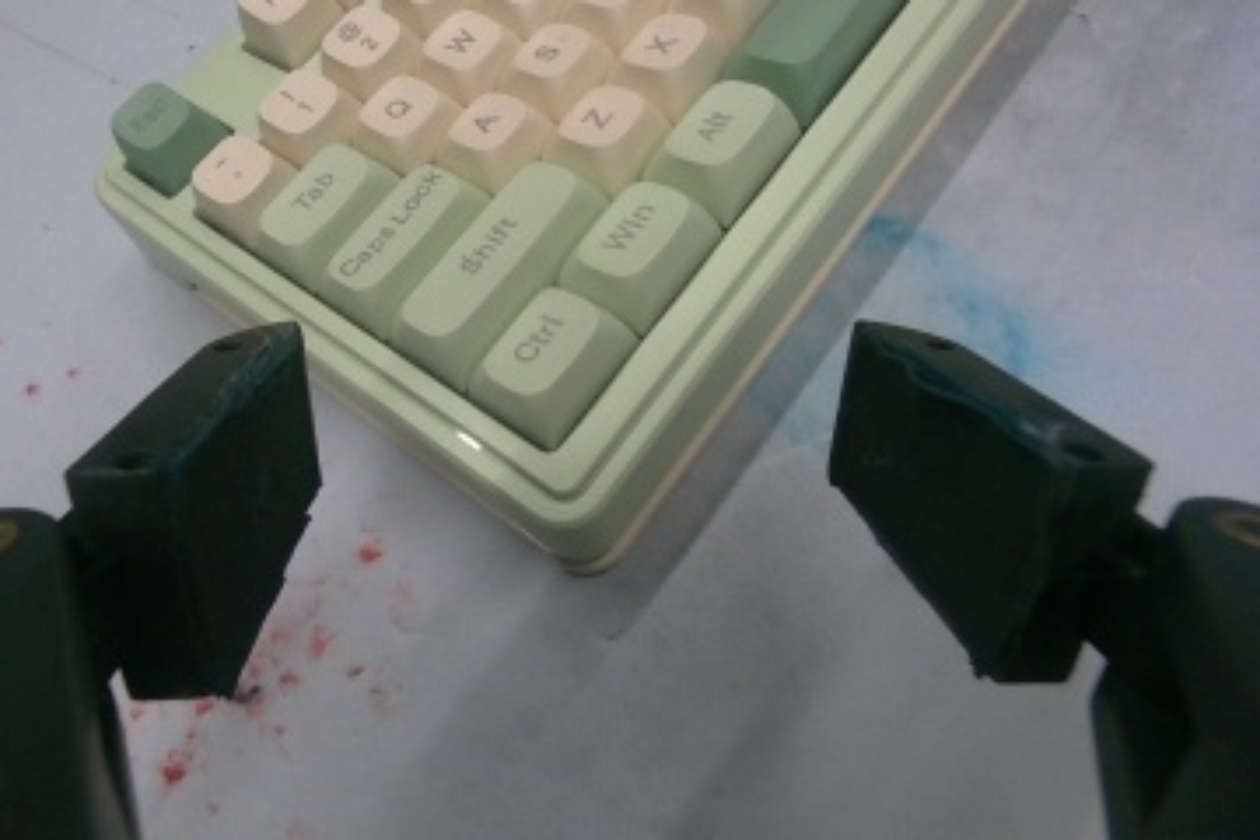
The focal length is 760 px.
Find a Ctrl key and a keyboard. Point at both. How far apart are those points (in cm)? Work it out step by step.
Ctrl key: pixel (565, 348), depth ≈ 11.3 cm
Keyboard: pixel (544, 194), depth ≈ 12.6 cm
Difference in the image plane ≈ 2.7 cm
Depth difference = 12.6 − 11.3 = 1.3 cm
Total distance = √(difference in the image plane² + depth difference²) = √(2.7² + 1.3²) = 3.0 cm
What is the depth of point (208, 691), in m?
0.078
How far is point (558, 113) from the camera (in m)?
0.138
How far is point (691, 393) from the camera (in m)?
0.117
